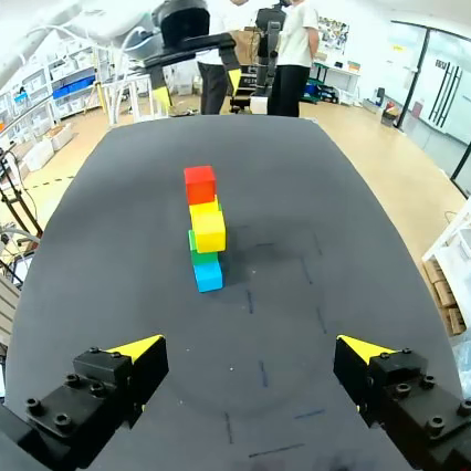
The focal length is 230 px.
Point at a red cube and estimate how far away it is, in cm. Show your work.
Pixel: (199, 179)
Endpoints: (185, 187), (215, 183)
Apparent size = √((215 - 185)² + (187 - 183)²) = 30 px
Physical size ≈ 3.1 cm
Distance = focal length × physical size / apparent size = 230 × 3.1 / 30 = 23.8 cm
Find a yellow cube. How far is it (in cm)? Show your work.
Pixel: (209, 226)
Endpoints: (207, 212), (211, 251)
Apparent size = √((211 - 207)² + (251 - 212)²) = 39 px
Physical size ≈ 4.0 cm
Distance = focal length × physical size / apparent size = 230 × 4.0 / 39 = 23.6 cm
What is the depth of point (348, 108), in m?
3.08
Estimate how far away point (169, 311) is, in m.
0.26
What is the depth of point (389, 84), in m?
2.65
